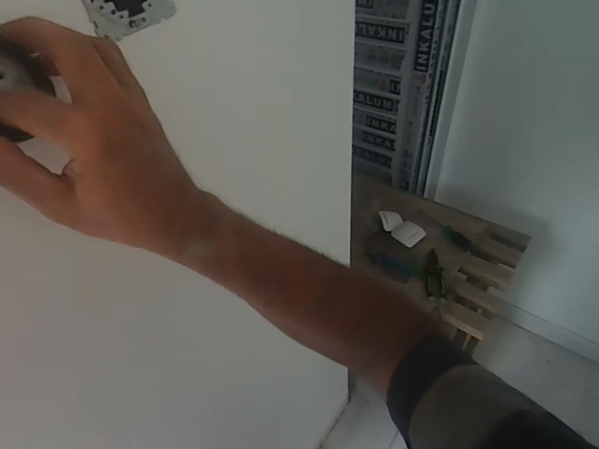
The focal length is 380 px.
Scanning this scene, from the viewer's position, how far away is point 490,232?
3.751ft

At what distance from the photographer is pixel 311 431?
4.342 ft

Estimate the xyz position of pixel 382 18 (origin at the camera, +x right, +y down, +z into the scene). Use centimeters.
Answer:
(24.4, -60.9, 113.4)

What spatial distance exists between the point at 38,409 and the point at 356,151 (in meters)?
1.23

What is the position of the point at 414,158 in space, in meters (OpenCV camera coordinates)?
(0.400, -0.230, 1.337)

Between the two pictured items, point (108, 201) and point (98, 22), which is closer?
point (108, 201)

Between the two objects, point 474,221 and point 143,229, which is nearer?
point 143,229

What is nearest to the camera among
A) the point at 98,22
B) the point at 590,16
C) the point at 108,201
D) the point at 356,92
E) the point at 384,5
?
the point at 108,201

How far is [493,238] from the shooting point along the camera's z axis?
114.0 centimetres

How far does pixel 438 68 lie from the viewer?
1.13m

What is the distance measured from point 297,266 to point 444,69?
104.7 cm

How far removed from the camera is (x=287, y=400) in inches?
53.05

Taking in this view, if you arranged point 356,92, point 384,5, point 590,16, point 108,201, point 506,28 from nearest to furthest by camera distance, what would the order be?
point 108,201 → point 590,16 → point 506,28 → point 384,5 → point 356,92

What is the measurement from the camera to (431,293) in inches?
39.57

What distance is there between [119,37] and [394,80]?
106.7cm

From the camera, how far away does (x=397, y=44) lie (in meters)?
1.14

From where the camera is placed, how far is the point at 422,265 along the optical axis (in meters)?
1.06

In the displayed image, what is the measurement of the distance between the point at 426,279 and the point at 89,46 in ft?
3.23

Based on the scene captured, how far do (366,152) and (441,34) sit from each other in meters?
0.50

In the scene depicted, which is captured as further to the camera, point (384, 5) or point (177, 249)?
point (384, 5)

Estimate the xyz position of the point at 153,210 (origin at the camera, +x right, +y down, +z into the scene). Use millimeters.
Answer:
(-87, -8, 229)

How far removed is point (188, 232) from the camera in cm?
24.4

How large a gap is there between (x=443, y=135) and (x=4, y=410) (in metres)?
1.31
